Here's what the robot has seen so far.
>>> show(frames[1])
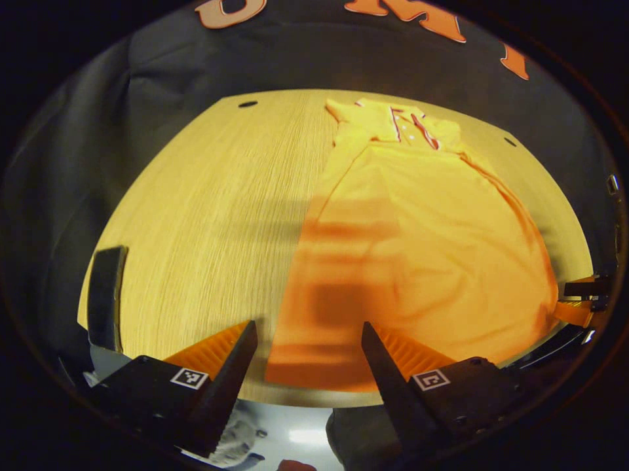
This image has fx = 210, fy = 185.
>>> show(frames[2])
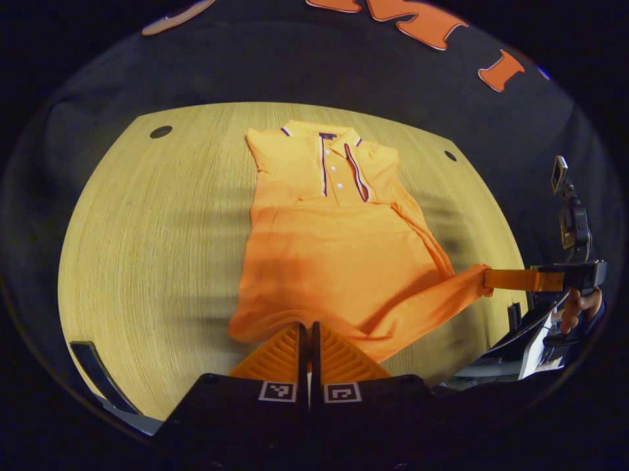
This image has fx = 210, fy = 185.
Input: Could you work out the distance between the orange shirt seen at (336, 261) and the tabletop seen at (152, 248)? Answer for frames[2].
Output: 26.3 cm.
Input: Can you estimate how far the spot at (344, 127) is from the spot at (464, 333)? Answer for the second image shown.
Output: 57.5 cm.
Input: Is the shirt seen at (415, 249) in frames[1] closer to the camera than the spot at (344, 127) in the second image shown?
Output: Yes.
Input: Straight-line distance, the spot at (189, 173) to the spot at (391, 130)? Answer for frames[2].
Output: 55.1 cm.
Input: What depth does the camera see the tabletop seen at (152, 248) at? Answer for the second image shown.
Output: 23.0 cm.
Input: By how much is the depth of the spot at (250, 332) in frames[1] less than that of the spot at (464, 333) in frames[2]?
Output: 14.4 cm.
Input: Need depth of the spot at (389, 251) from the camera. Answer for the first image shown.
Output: 22.0 cm.
